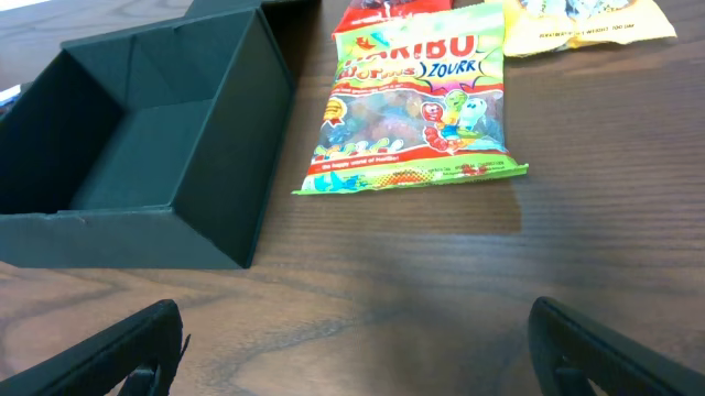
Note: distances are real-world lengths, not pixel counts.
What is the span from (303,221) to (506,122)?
0.16 m

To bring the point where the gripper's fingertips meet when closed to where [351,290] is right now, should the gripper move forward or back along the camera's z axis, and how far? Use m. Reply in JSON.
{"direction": "forward", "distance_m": 0.116}

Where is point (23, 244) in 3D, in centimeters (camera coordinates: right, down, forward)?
(-21.4, 3.2, 23.3)

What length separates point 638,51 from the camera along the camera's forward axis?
0.849ft

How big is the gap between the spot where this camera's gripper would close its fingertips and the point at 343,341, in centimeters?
11.1

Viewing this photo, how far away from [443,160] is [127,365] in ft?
0.63

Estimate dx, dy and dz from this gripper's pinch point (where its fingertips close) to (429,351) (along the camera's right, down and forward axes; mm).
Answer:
(41, 45, 89)

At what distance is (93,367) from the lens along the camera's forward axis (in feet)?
0.22

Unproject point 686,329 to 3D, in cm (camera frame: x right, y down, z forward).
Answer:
(15.6, 6.1, 16.3)

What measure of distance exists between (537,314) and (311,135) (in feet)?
0.75

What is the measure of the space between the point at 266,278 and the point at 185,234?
59mm

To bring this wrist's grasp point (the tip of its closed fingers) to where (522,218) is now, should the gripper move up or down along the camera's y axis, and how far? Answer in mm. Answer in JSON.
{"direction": "up", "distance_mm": 22}

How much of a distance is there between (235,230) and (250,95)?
0.310 ft

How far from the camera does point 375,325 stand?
7.78 inches

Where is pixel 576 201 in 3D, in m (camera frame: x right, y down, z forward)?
(0.134, 0.003, 0.209)

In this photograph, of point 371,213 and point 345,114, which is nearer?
point 371,213

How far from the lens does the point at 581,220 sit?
0.663ft

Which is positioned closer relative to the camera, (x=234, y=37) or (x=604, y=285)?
(x=604, y=285)

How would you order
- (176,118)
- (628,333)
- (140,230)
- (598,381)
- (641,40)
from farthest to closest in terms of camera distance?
(176,118)
(641,40)
(140,230)
(628,333)
(598,381)

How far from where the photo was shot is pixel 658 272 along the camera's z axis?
7.03 inches

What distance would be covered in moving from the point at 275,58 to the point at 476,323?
243 mm

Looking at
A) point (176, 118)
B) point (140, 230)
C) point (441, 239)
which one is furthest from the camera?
point (176, 118)

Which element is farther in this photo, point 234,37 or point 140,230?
point 234,37

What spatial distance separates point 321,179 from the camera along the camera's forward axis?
0.24 meters

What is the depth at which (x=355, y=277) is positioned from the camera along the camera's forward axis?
0.21 meters

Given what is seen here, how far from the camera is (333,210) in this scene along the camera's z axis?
0.25 m

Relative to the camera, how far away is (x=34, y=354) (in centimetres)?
23.8
